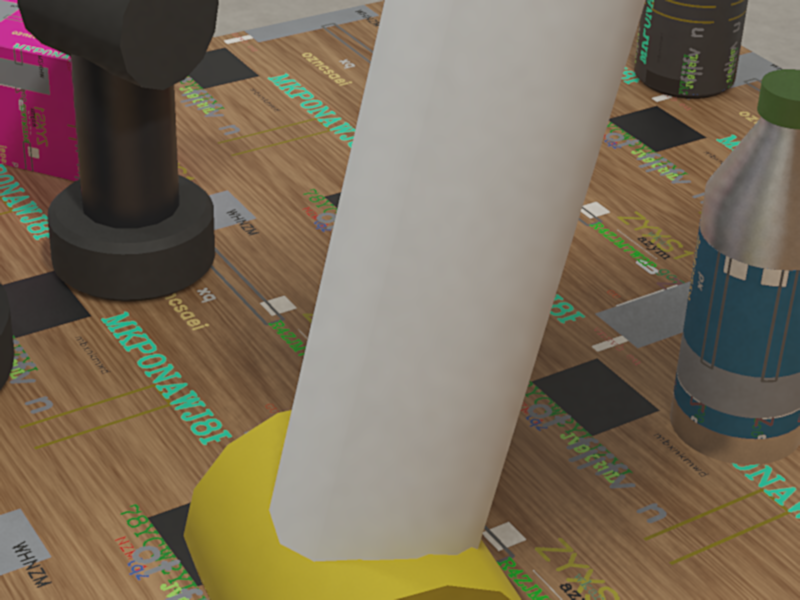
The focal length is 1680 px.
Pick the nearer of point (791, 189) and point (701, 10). Point (791, 189).
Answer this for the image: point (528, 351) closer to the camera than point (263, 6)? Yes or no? Yes.
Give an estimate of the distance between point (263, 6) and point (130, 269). Approx. 2.441m.
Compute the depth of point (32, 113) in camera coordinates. Approx. 0.943m.
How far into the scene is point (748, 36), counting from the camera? Approx. 3.183m.
